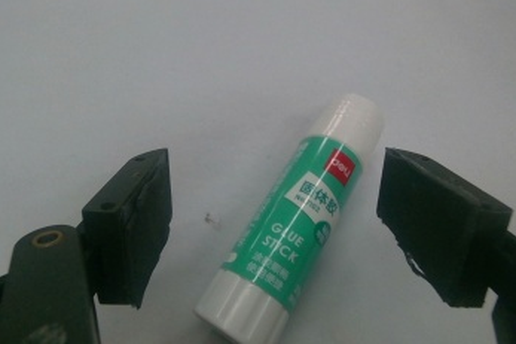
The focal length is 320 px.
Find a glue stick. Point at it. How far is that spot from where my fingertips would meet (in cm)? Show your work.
Where the fingertips would meet: at (271, 171), depth ≈ 11.2 cm
Glue stick: at (247, 303), depth ≈ 9.0 cm
Ahead = object depth - fingertip depth = 9.0 - 11.2 = -2.2 cm
Right of the fingertips ≈ -0.8 cm
Down from the fingertips ≈ 3.7 cm
Distance = √(ahead² + right² + down²) = √((-2.2)² + (-0.8)² + 3.7²) = 4.4 cm
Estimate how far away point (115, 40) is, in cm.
17.6
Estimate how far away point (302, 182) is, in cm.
10.4
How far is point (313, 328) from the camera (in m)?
0.104
